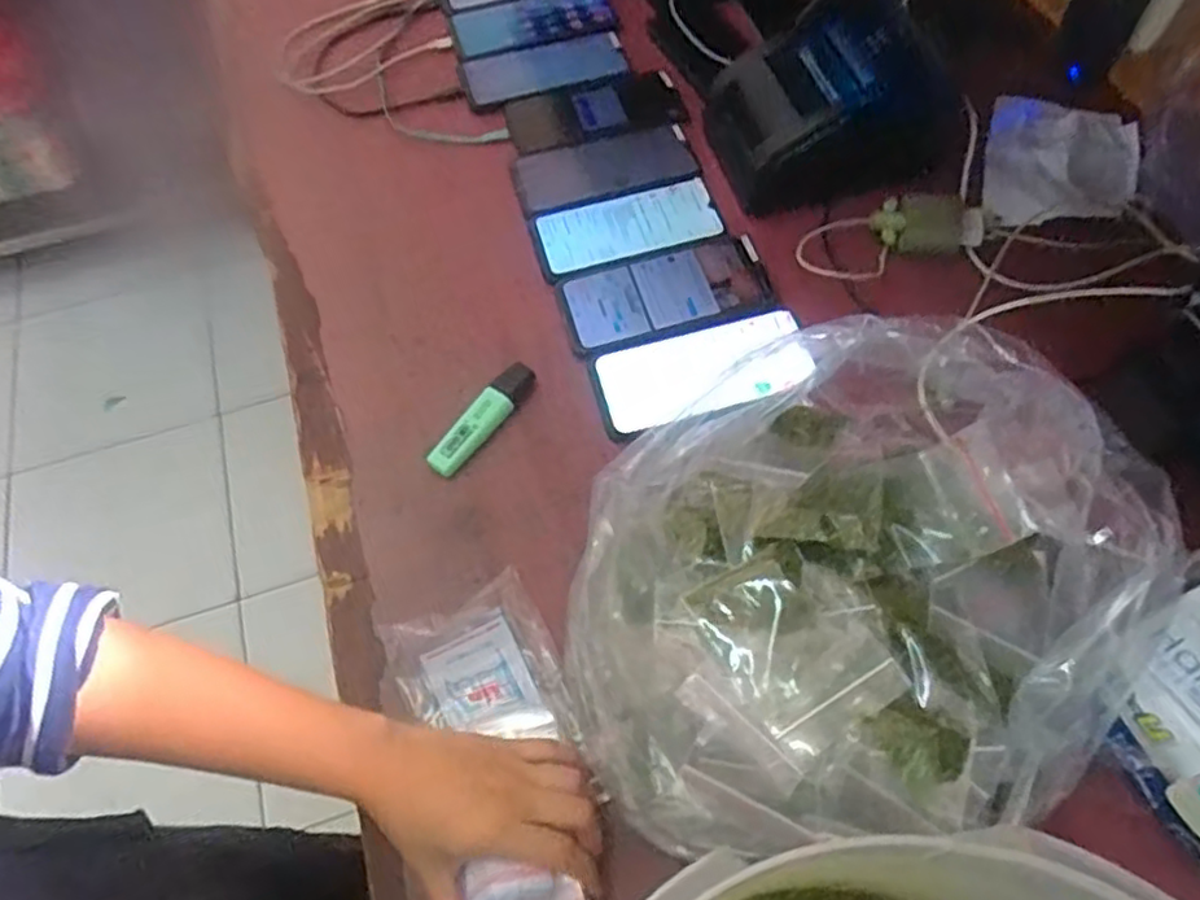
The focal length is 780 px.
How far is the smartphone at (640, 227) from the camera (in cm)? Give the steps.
Edge pixels: (539, 248), (712, 202)
Real size parallel to the image plane ≈ 15.7 cm
Size in pixels = √((712 - 539)² + (248 - 202)²) = 179 px
Distance = focal length × real size / size in pixels = 780 × 15.7 / 179 = 68.4 cm
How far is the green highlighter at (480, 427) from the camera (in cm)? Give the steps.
Edge pixels: (529, 367), (434, 472)
Real size parallel to the image plane ≈ 11.1 cm
Size in pixels = √((529 - 434)² + (472 - 367)²) = 142 px
Distance = focal length × real size / size in pixels = 780 × 11.1 / 142 = 61.0 cm
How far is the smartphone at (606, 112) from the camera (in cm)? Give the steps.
Edge pixels: (506, 128), (678, 92)
Real size parallel to the image plane ≈ 17.0 cm
Size in pixels = √((678 - 506)² + (128 - 92)²) = 176 px
Distance = focal length × real size / size in pixels = 780 × 17.0 / 176 = 75.3 cm
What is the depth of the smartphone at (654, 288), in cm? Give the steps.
Edge pixels: (566, 318), (762, 267)
Real size parallel to the image plane ≈ 16.8 cm
Size in pixels = √((762 - 566)² + (318 - 267)²) = 203 px
Distance = focal length × real size / size in pixels = 780 × 16.8 / 203 = 64.6 cm
